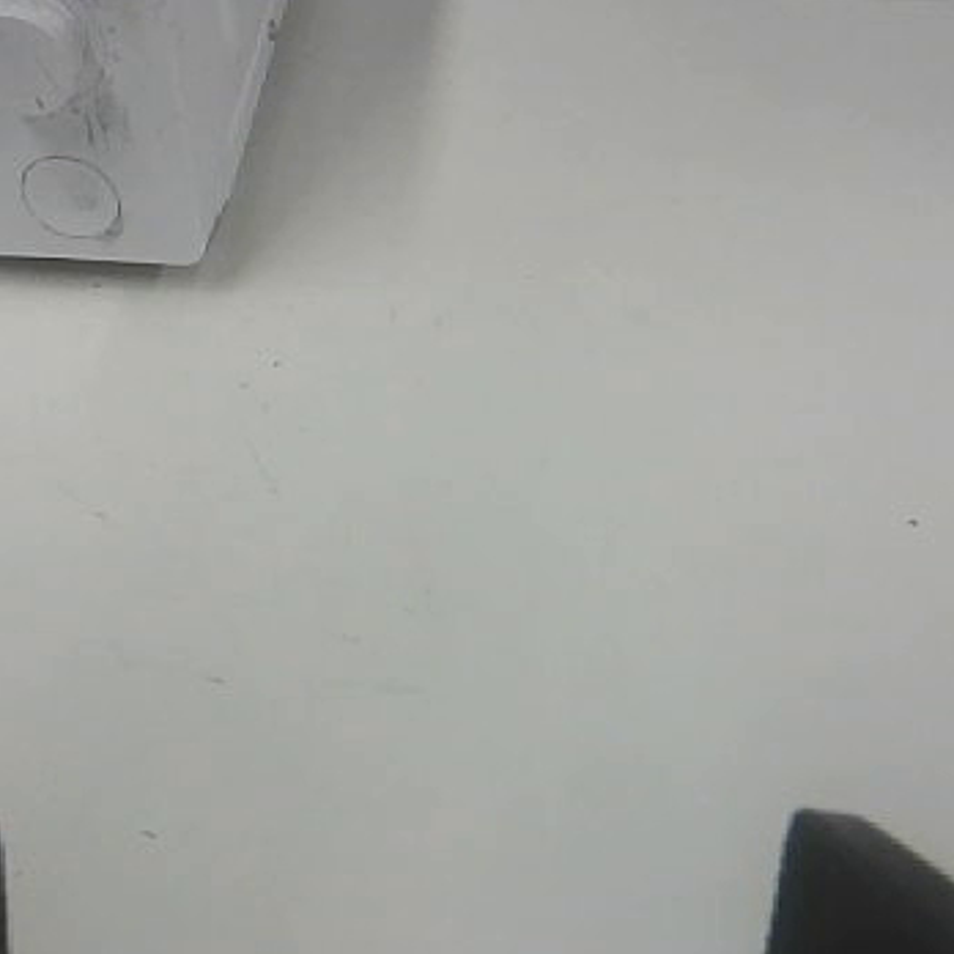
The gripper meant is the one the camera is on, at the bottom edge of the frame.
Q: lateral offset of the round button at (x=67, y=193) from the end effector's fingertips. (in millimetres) 109 millimetres left
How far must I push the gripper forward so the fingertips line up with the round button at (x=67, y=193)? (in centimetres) 42.1 centimetres
